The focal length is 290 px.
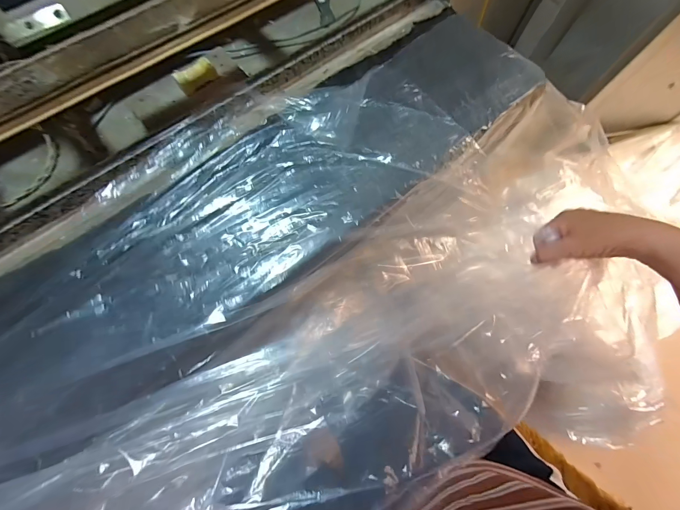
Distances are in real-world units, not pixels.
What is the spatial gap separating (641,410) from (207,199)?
946mm

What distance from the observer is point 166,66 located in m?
0.40

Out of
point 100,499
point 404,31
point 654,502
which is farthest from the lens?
point 654,502

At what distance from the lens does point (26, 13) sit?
0.35 meters

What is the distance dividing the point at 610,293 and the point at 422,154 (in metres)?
0.61

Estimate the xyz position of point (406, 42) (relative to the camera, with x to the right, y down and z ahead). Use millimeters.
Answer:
(98, -314, 421)

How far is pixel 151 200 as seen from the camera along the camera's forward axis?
34.3 cm

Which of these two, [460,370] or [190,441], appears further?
[460,370]

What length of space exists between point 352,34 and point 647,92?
1.21 m

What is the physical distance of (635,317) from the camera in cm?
64.1

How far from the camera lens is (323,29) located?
0.44 meters

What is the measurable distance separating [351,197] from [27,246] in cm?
38.0

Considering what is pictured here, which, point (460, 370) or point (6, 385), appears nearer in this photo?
point (6, 385)

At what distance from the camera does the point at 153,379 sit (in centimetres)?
28.7

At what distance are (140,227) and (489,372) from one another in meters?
0.51

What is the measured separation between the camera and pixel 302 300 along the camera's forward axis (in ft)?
1.41

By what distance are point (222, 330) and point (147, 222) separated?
0.513ft

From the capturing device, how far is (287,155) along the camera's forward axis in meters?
0.36

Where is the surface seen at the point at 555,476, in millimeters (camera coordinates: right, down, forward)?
(291, 299, 385)

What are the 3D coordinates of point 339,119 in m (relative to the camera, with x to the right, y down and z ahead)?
(0.000, -0.179, 0.376)

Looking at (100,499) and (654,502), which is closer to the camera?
(100,499)

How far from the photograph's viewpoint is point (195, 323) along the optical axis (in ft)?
0.97

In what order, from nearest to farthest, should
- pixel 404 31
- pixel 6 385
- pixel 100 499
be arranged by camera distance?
pixel 6 385, pixel 100 499, pixel 404 31
